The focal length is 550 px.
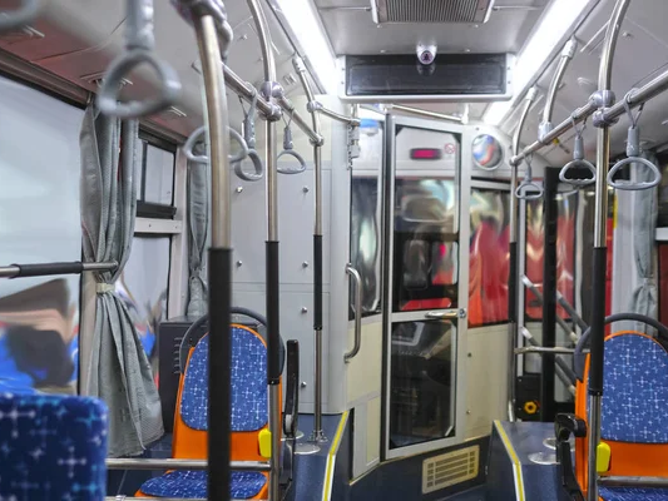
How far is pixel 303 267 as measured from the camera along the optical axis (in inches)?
156

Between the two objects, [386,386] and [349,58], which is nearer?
[349,58]

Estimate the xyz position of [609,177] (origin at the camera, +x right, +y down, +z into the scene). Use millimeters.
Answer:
(1064, -283, 2102)

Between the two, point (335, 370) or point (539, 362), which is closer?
point (335, 370)

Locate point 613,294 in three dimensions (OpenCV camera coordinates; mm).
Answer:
(2377, 379, 4632)

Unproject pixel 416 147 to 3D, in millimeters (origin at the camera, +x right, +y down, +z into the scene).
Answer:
(728, -909, 4832)

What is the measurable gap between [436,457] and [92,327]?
3.25 metres

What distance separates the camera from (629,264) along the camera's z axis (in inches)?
176

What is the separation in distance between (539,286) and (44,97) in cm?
463

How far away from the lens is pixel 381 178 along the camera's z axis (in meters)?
4.56

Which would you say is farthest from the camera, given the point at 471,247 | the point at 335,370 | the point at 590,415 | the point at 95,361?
the point at 471,247

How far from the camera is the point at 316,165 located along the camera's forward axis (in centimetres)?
326

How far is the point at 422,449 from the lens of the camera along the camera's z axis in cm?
475

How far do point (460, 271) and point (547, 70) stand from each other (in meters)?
2.08

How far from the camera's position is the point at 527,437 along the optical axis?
11.9 feet

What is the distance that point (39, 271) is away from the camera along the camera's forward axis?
2379mm

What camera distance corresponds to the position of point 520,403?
479cm

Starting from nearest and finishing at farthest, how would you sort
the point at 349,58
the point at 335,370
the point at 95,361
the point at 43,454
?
the point at 43,454
the point at 95,361
the point at 349,58
the point at 335,370

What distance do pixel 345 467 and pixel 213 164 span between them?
3.02m

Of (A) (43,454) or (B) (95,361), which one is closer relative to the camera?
(A) (43,454)

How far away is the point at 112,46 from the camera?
227 centimetres

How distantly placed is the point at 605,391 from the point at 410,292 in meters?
2.11

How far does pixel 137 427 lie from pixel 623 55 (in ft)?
10.5
